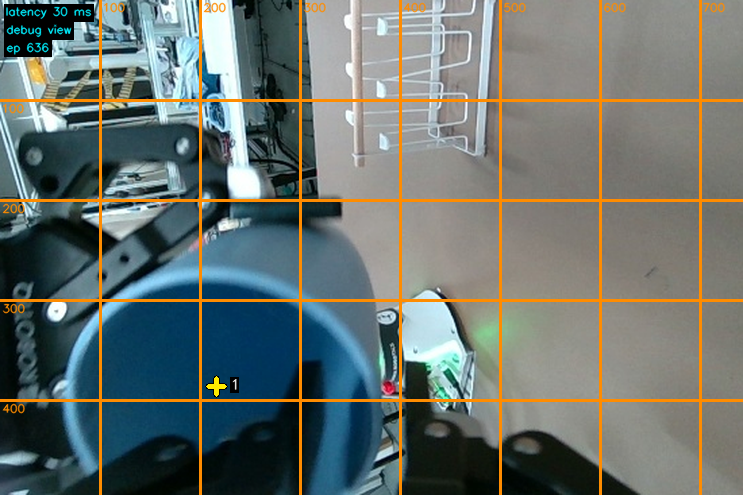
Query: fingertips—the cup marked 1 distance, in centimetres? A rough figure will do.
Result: approximately 5 centimetres
